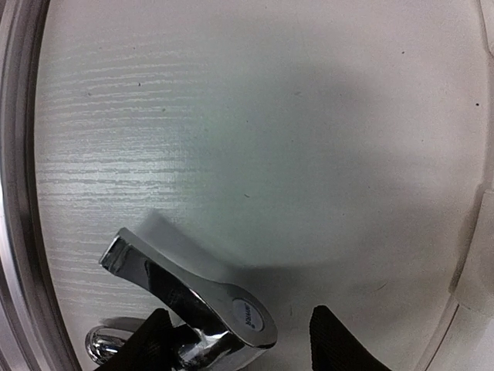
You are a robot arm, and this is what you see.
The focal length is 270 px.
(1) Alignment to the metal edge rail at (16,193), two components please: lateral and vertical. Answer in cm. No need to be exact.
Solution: Left 10 cm, up 4 cm
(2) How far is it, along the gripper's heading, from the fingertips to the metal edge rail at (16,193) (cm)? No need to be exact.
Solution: Around 2 cm
